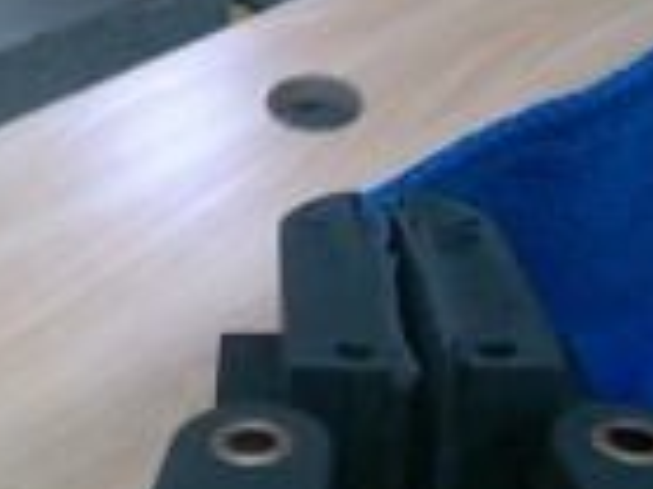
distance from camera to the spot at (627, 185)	15.0 cm.
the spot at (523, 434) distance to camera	8.0 cm.
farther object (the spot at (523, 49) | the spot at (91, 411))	The spot at (523, 49).
